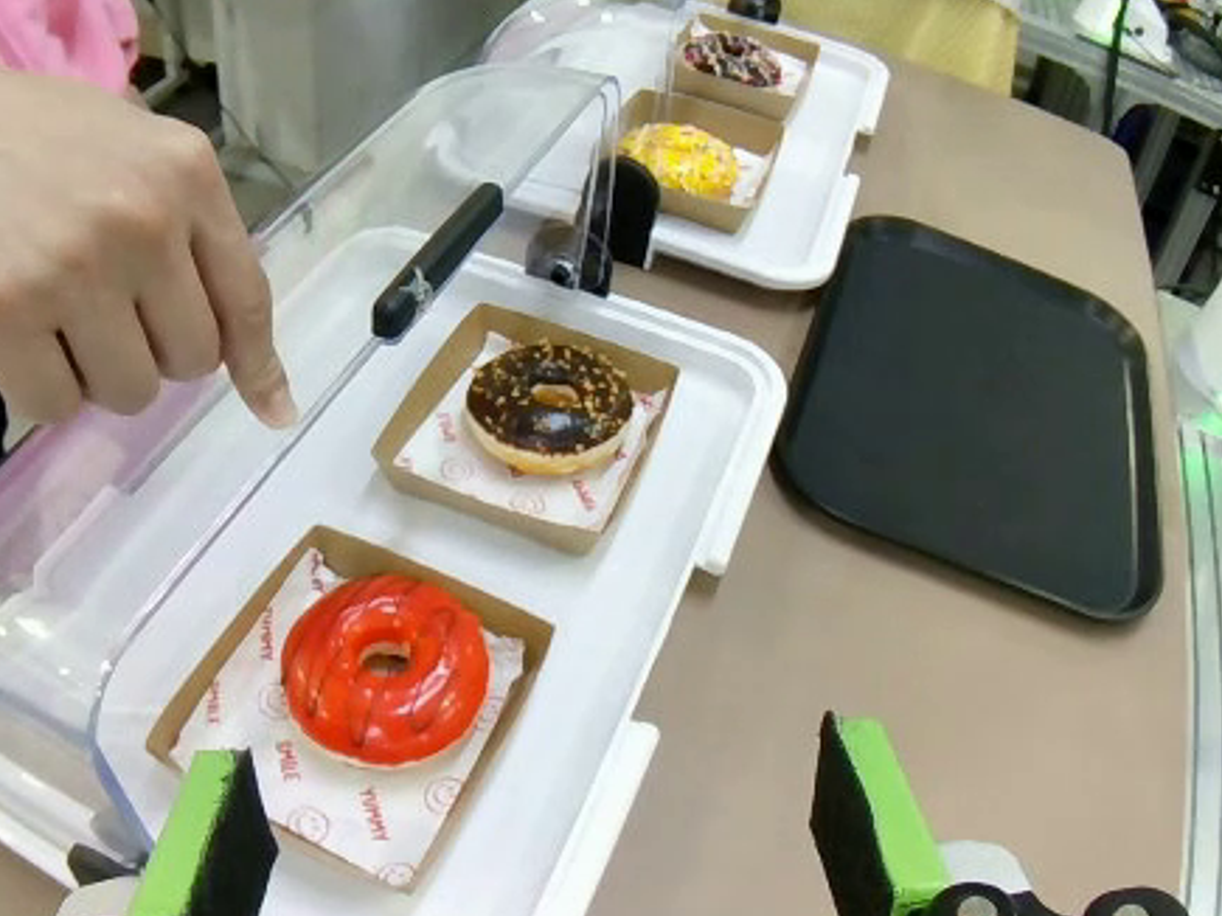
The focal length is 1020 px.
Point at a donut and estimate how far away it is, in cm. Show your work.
Pixel: (383, 661)
Edge pixels: (282, 671), (487, 671)
Size in the image = 487 - 282 = 205 px
True size ≈ 9.1 cm
Depth = focal length × true size / size in the image = 1020 × 9.1 / 205 = 45.3 cm
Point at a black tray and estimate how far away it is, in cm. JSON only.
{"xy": [970, 420], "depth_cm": 61.7}
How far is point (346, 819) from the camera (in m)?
0.422
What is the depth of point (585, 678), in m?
0.474
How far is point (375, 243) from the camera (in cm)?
39.2
